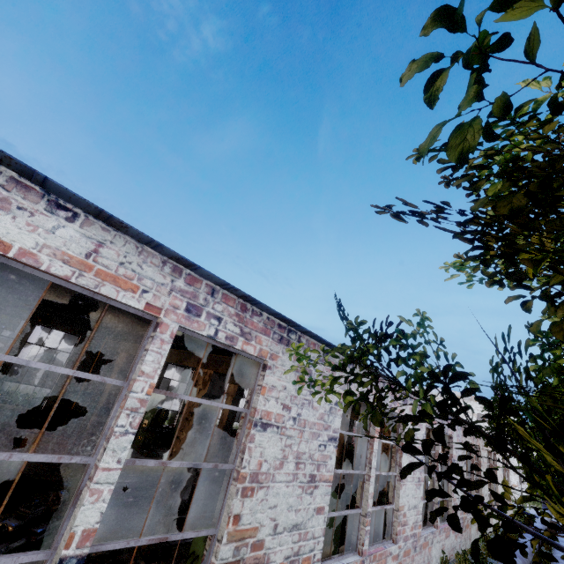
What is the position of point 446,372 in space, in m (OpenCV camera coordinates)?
(1.53, 0.84, 2.63)

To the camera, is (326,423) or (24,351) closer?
(326,423)

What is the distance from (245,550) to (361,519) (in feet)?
12.6

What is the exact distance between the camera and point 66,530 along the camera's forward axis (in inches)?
107

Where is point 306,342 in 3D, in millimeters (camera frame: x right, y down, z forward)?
(472, 1175, 5488)

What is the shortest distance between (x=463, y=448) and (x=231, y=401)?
44.7ft

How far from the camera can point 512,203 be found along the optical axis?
1.48 meters

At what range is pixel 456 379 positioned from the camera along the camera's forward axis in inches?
103

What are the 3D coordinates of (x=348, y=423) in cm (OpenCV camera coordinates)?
(531, 1129, 2252)

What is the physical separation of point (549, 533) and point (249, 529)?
3598mm

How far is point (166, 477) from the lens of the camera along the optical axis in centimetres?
657

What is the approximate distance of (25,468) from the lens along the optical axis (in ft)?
28.1

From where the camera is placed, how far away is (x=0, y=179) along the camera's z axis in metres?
2.53

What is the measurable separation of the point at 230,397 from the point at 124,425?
12827mm

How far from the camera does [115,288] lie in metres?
3.13

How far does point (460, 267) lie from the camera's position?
3.52m

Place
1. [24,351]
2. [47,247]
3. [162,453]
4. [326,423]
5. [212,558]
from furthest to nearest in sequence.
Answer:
[24,351]
[162,453]
[326,423]
[212,558]
[47,247]

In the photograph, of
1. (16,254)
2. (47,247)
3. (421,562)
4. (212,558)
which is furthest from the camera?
(421,562)

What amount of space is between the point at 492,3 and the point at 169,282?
352 centimetres

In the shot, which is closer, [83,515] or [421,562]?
[83,515]

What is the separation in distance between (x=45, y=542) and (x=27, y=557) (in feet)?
7.84

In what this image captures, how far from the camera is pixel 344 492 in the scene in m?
16.1

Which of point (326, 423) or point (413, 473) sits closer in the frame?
point (326, 423)
